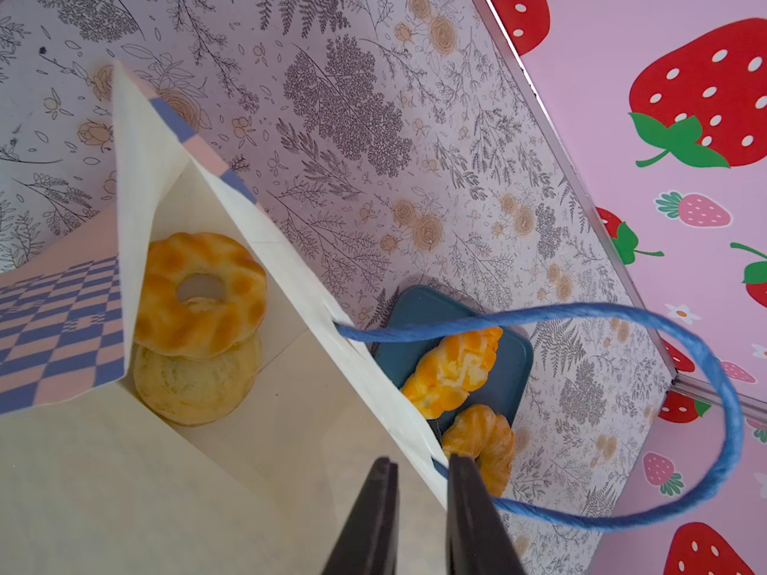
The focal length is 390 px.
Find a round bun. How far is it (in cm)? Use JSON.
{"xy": [174, 330], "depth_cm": 28.6}
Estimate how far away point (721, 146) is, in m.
0.460
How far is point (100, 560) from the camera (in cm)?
17.6
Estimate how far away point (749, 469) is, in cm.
74.2
